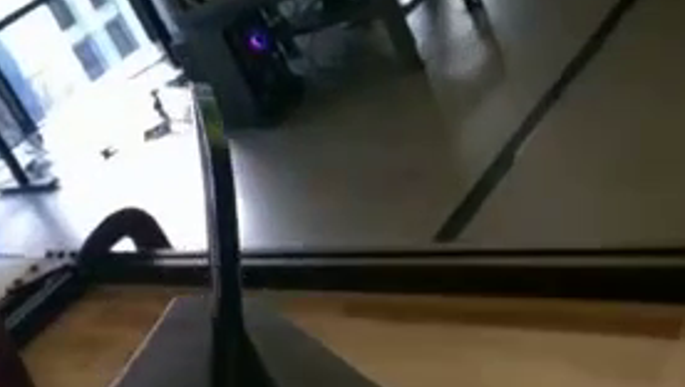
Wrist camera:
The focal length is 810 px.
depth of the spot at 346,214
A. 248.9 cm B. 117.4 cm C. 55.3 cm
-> A. 248.9 cm
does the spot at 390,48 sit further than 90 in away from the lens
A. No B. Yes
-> B. Yes
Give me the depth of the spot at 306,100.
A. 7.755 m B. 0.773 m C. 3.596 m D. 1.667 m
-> C. 3.596 m
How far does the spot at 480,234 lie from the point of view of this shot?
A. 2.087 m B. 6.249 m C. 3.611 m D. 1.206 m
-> A. 2.087 m
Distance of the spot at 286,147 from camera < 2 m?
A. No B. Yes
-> A. No
